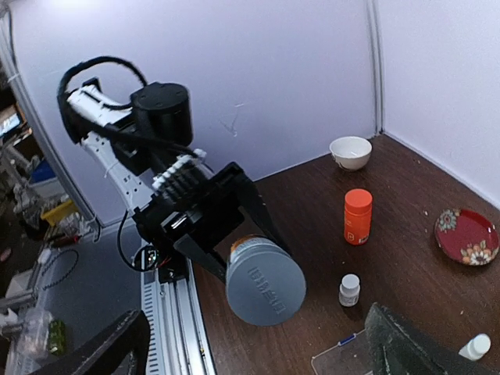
From the camera's perspective, should a hand pushing the lid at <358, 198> sideways toward the gripper start on its right or left side? right
A vertical line starts at the photo's centre and slides sideways. To reach a side edge without ever crossing the small white bottle at <349, 285>, which way should it slide, right or left? left
Which side edge of the image, right or left, would the lid reach if pushed sideways along the longest route out? left
If the camera pans right, does the small white bottle at <349, 285> leave the frame later or earlier than whatever is at the centre right now? later
